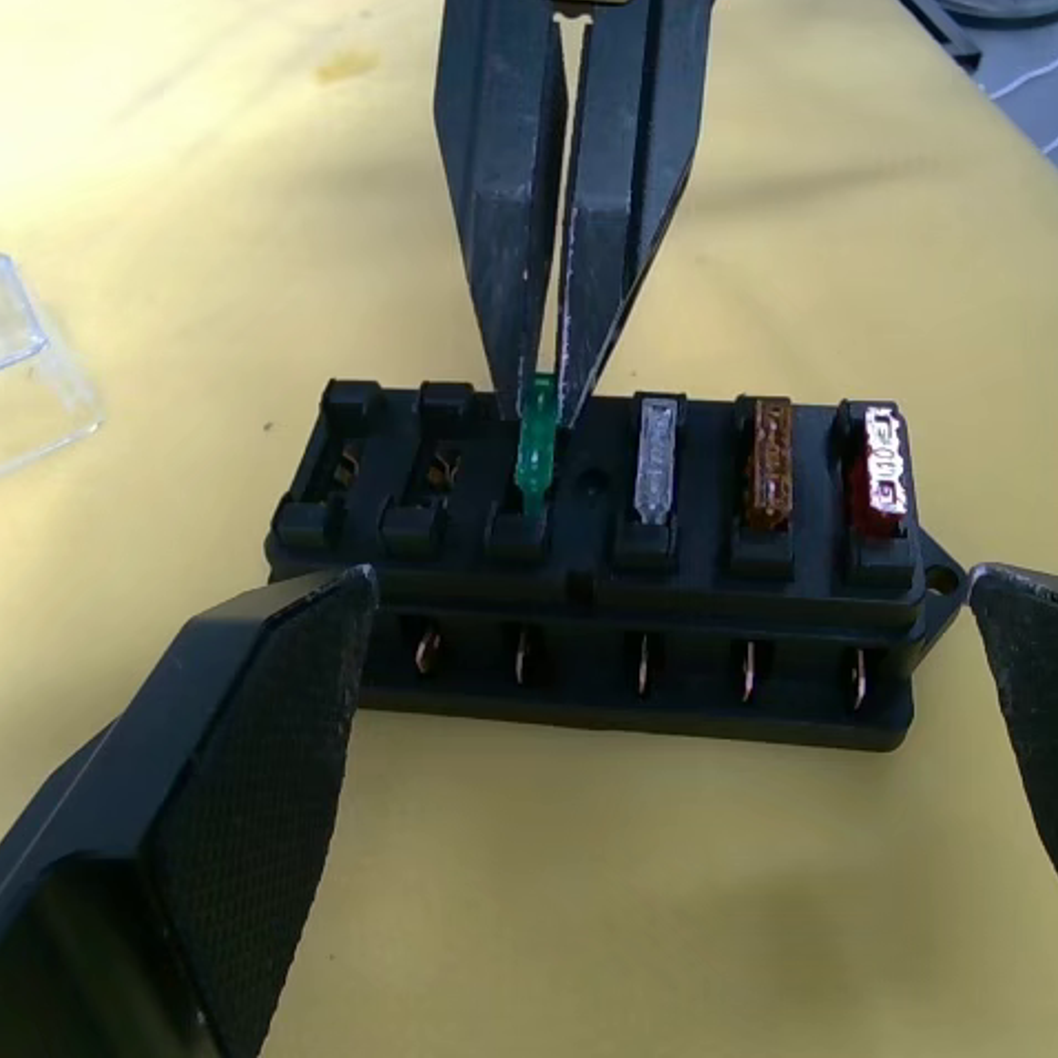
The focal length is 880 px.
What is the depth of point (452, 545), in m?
0.125
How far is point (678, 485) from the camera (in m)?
0.126
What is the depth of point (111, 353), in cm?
19.2
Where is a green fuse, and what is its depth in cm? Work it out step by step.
Location: (538, 450)
Endpoints: (529, 512), (544, 373)
Span in pixels = sqrt((544 - 529)**2 + (512 - 373)**2) = 140 px
True span ~ 2.1 cm
Depth = focal length * true span / span in pixels = 880 * 2.1 / 140 = 13.2 cm
